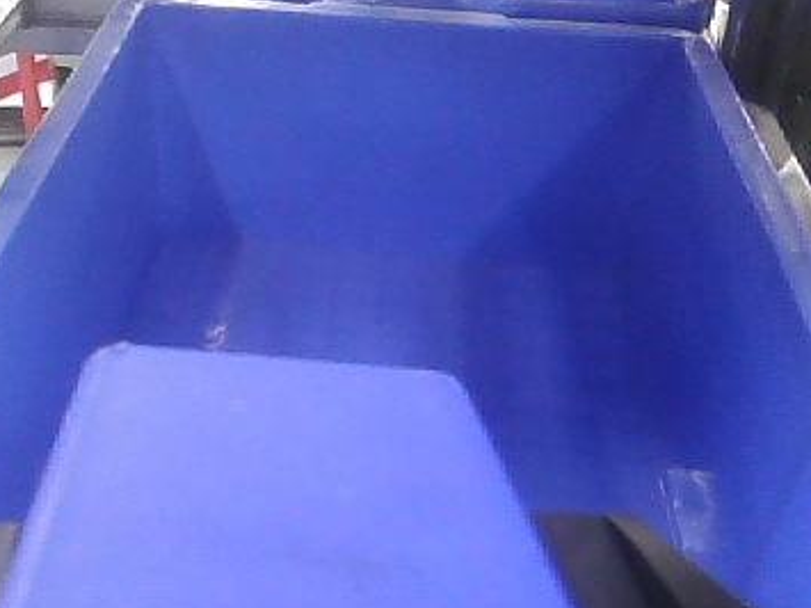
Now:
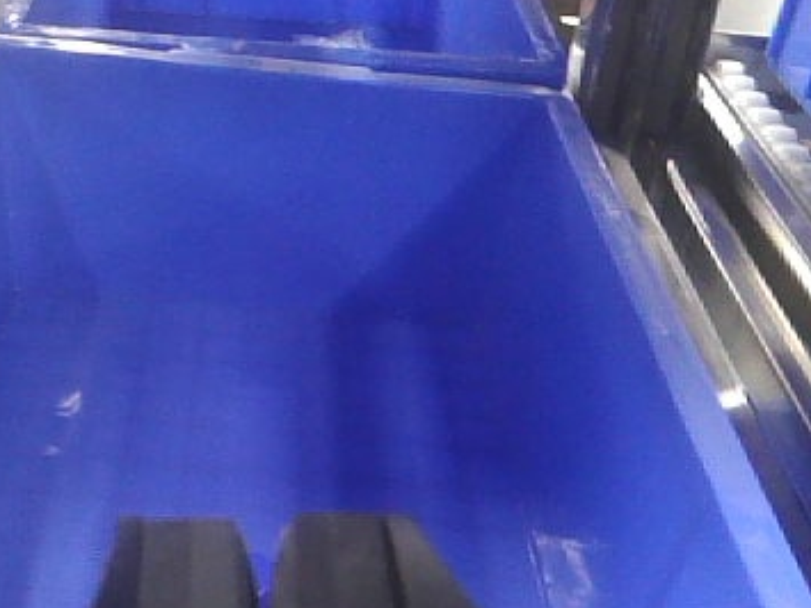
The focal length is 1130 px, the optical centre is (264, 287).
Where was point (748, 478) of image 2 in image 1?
out of view
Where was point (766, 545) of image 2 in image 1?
out of view
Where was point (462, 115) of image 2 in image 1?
[597, 58]
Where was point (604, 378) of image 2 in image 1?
[734, 300]
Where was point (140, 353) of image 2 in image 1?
[280, 292]
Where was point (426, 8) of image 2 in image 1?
out of view
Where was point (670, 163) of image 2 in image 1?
out of view
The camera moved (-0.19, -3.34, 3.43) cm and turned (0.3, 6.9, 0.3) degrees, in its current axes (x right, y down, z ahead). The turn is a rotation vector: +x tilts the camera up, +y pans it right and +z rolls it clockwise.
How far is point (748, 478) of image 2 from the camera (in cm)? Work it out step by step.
Match in image 1: out of view, so can't triangulate
Estimated depth ≈ 39.8 cm
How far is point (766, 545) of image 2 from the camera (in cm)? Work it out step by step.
Match in image 1: out of view, so can't triangulate
Estimated depth ≈ 37.3 cm
